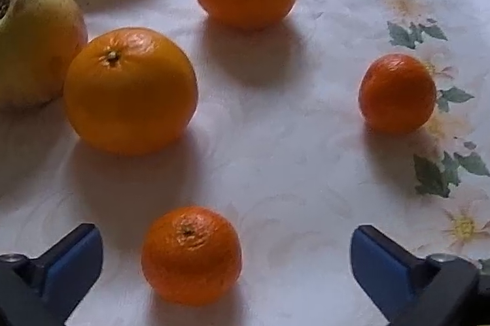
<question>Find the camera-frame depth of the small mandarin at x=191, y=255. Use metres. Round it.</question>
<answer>The small mandarin at x=191, y=255 sits about 0.15 m away.</answer>
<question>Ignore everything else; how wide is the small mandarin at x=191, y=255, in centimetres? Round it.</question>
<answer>Around 3 cm across.</answer>
